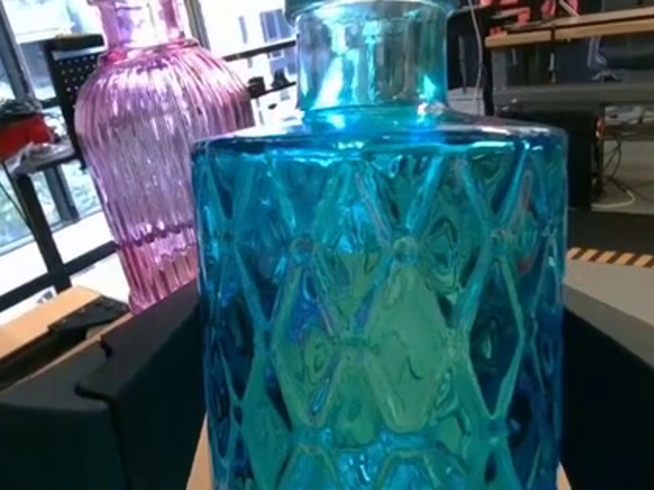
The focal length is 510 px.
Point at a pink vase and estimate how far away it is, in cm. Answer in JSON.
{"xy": [156, 133], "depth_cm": 16.5}
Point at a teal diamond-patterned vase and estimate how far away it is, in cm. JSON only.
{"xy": [380, 272], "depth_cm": 6.9}
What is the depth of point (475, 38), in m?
2.973
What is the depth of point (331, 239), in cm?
7.0
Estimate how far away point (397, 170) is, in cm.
6.7
